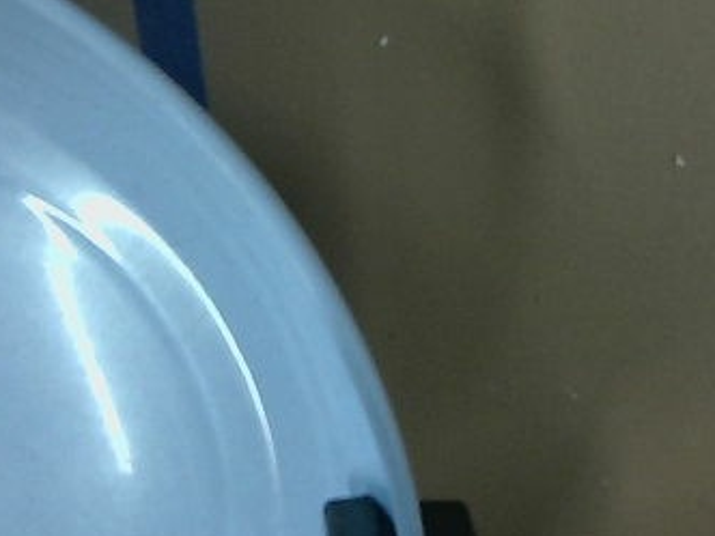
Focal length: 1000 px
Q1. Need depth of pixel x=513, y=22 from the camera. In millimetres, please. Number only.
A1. 151

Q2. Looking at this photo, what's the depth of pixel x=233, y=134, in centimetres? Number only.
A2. 16

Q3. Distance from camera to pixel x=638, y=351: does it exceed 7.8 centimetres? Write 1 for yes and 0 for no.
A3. 1

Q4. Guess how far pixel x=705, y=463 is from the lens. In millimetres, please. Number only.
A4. 178

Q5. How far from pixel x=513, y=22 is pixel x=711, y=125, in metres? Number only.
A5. 0.03

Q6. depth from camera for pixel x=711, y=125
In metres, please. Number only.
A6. 0.15

